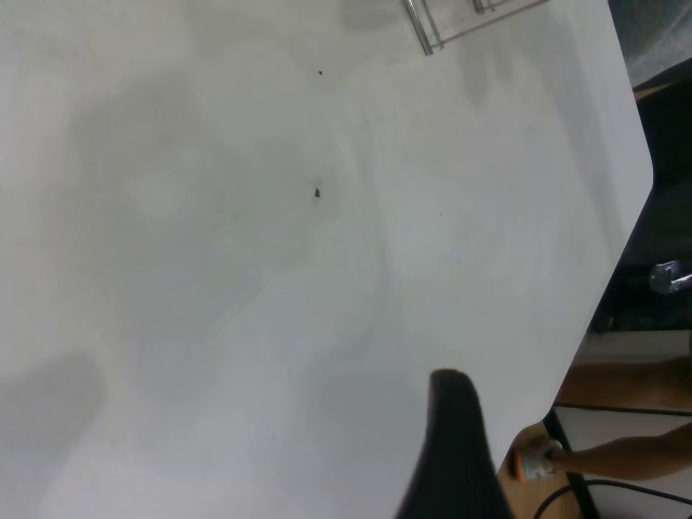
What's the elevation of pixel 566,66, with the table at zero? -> ~0.000 meters
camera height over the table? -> ~0.234 meters
